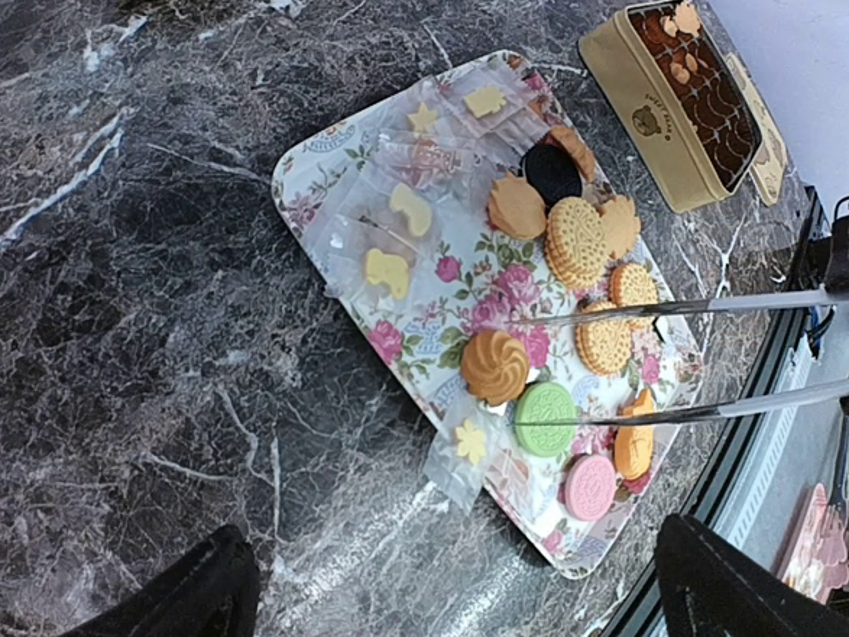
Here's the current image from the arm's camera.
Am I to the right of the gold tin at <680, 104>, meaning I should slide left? no
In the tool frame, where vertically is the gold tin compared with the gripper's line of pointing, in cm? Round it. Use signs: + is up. 8
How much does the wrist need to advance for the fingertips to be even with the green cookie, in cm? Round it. 17
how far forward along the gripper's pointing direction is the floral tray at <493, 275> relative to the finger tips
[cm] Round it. 20
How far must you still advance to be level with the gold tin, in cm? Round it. 31
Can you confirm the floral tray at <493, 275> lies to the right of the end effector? yes
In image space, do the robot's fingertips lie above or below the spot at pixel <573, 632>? above
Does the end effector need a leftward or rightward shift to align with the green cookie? right
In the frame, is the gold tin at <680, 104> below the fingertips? no
